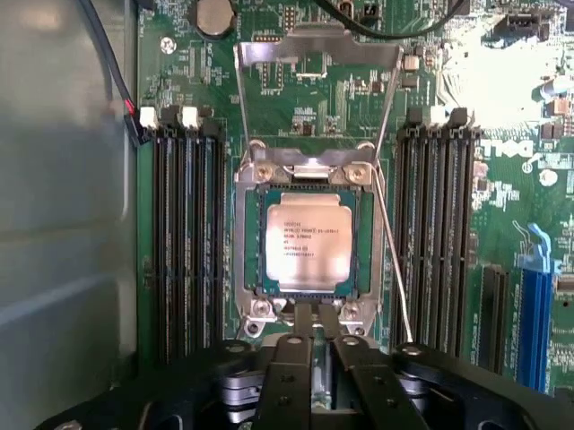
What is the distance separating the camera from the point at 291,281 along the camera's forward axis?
181mm

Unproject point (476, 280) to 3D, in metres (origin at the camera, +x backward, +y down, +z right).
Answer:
(-0.185, 0.033, 0.100)

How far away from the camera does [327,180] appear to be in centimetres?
17.7

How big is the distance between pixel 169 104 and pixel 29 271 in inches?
4.18

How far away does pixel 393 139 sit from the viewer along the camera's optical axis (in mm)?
181

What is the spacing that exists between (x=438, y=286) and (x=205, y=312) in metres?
0.123

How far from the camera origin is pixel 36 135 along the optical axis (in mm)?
119

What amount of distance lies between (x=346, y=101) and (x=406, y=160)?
0.142ft

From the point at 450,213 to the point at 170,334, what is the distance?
0.161 meters

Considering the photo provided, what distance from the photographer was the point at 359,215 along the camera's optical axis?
0.180 metres

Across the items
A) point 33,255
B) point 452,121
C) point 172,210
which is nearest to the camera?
point 33,255

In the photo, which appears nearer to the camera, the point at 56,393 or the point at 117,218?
the point at 56,393

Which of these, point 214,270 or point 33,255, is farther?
point 214,270

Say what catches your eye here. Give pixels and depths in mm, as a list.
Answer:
- green motherboard [323,125]: 183 mm

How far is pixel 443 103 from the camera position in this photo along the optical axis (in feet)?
0.588

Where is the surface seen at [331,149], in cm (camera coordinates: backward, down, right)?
(-18.3, -3.6, 2.3)

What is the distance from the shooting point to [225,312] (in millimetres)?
190

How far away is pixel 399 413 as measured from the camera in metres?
0.072
